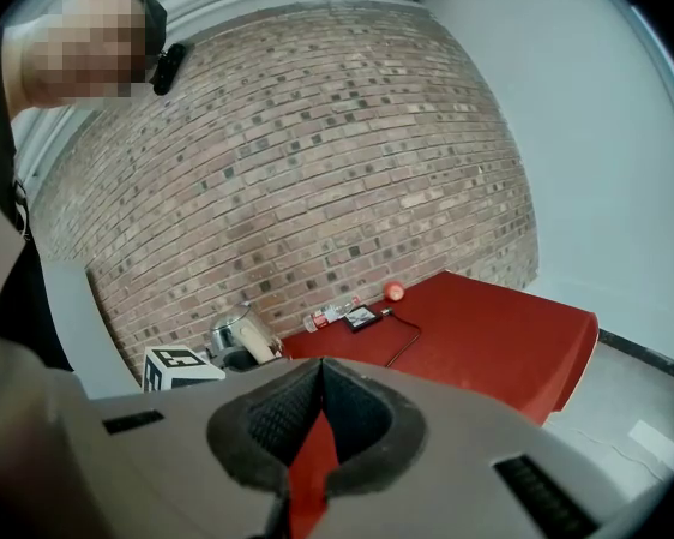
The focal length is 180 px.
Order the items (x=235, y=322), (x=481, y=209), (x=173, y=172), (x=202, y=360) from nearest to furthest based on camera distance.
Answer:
1. (x=202, y=360)
2. (x=235, y=322)
3. (x=173, y=172)
4. (x=481, y=209)

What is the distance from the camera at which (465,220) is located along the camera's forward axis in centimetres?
75.5

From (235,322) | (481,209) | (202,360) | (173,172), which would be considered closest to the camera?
(202,360)

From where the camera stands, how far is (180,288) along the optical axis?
1.972 ft

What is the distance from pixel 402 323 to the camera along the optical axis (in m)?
0.526

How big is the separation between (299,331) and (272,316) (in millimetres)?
123

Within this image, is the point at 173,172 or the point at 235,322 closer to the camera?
the point at 235,322

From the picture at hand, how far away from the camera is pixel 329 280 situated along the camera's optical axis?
698 mm

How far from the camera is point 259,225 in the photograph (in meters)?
0.623

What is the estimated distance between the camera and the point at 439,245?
0.750 meters

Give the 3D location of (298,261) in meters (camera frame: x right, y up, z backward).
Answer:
(-0.146, 0.032, -0.668)

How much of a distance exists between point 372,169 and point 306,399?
75.1cm

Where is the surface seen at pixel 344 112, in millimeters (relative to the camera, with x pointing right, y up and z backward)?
(42, 636, -599)

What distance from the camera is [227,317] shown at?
309mm

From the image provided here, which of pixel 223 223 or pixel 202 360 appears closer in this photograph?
pixel 202 360

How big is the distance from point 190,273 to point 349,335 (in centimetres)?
66.3

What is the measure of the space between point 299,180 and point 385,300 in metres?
0.565

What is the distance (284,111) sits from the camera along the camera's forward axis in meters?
0.562

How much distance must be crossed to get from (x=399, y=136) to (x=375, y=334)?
0.779 metres

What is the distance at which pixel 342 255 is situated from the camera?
69.1 cm

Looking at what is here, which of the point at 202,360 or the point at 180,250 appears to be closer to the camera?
the point at 202,360

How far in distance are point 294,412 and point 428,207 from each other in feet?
2.740

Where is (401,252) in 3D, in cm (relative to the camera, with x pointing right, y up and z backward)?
(26.4, 6.9, -72.7)
